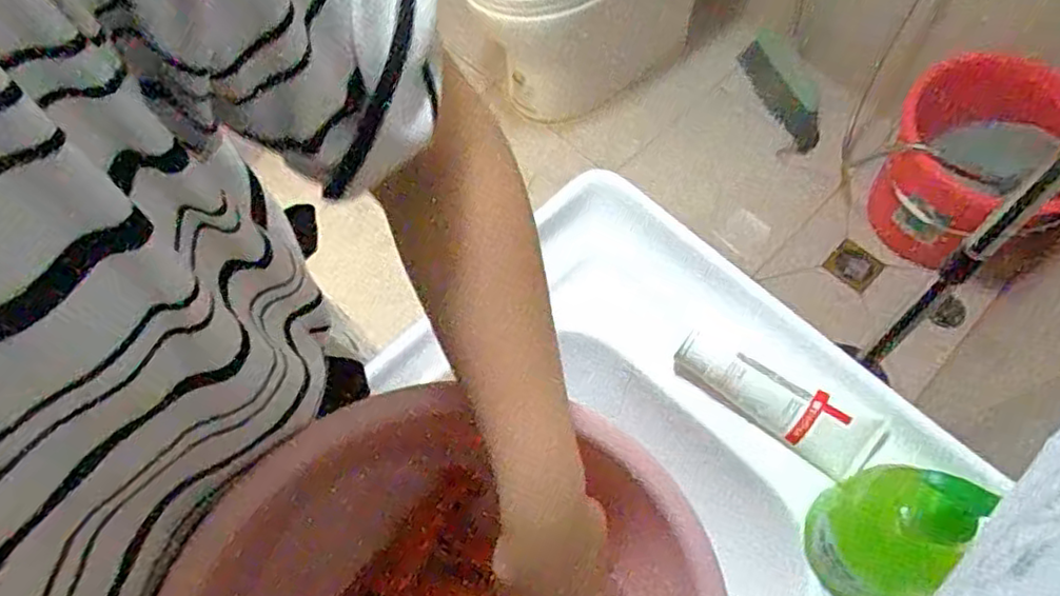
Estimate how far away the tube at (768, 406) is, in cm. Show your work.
Endpoints: (674, 355), (877, 451)
Actual span ≈ 18.2 cm
Span in the image = √((877 − 674)² + (451 − 355)²) = 225 px
Focal length ≈ 680 px
Depth = focal length × actual span / span in the image = 680 × 18.2 / 225 = 55.0 cm
